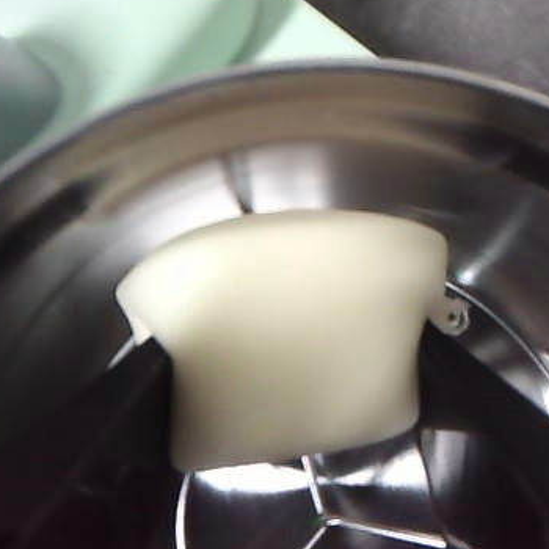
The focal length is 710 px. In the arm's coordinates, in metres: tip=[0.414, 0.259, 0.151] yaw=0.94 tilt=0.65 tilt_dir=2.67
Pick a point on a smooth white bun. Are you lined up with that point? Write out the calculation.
Smooth white bun: pixel (289, 336)
Where the gripper would land if lowered straight down: (298, 344)
Gap right in the picture: about 0.001 m
Gap up in the picture: about 0.000 m
Picture right, in the arm's axes = (cos(yaw), sin(yaw)) = (cos(0.94), sin(0.94)) = (0.590, 0.808)
Picture up, in the arm's axes = (-sin(yaw), cos(yaw)) = (-0.808, 0.590)
Move = gap right * picture right + gap up * picture up = 0.001 * (0.590, 0.808) + 0.000 * (-0.808, 0.590) = (0.001, 0.001) m
New position = tip + move = (0.414, 0.259) + (0.001, 0.001) = (0.415, 0.260) m
Length of the move = sqrt(0.001^2 + 0.001^2) = 0.001 m
Lined up (within 0.02 m)? 0.001 < 0.02, so yes
